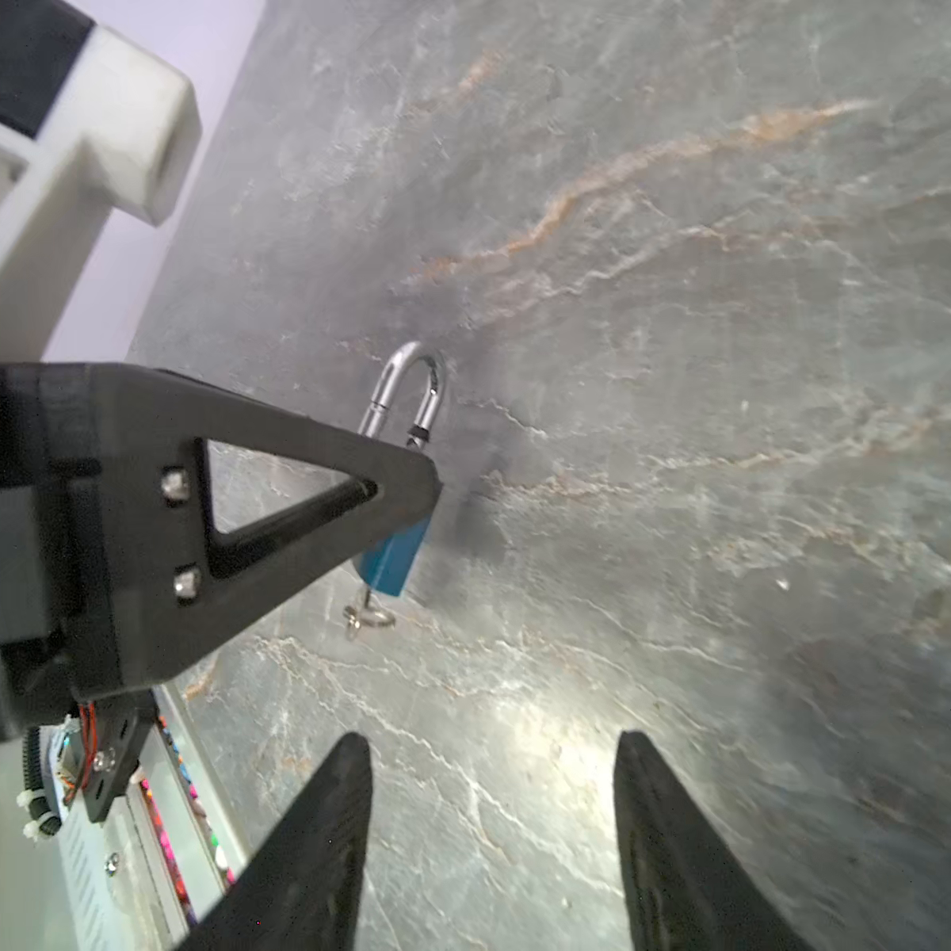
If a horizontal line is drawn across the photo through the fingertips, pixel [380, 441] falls above it.
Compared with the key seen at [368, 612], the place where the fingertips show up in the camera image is lower.
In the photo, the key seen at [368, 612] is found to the left of the gripper.
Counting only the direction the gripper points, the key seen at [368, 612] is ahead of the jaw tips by 9.7 cm.
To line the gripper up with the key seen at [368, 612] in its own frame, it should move 4.5 cm left and 5.5 cm down.
